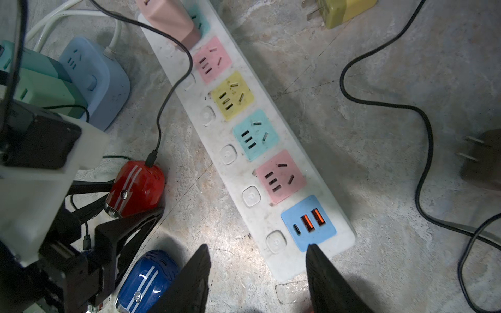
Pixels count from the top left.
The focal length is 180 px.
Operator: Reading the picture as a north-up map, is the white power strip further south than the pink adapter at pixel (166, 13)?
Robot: yes
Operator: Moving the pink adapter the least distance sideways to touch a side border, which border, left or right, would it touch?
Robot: left
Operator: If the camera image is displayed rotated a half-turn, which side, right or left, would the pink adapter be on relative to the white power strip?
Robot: right
